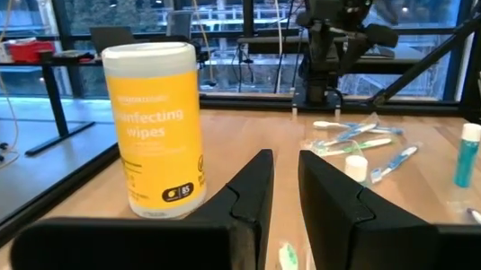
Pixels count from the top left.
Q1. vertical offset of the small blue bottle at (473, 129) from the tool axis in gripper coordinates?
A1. down by 10.7 centimeters

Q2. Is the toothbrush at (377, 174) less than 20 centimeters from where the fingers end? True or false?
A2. false

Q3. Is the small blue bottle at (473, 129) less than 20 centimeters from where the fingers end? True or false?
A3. false

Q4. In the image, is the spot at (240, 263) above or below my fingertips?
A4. below

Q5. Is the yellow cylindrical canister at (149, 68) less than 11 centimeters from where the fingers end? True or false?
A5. false

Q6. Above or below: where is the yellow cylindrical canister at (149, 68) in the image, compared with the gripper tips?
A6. above

